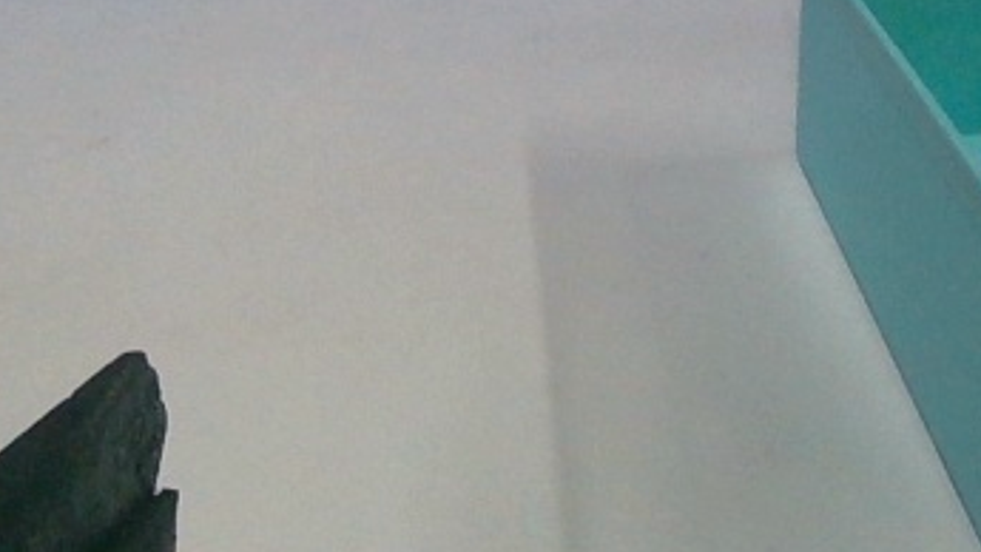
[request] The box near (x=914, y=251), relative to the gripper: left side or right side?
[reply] right
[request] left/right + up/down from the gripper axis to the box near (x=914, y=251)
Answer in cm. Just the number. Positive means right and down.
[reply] [10.3, 14.0]
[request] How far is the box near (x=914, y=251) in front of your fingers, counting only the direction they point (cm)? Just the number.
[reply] 19.5
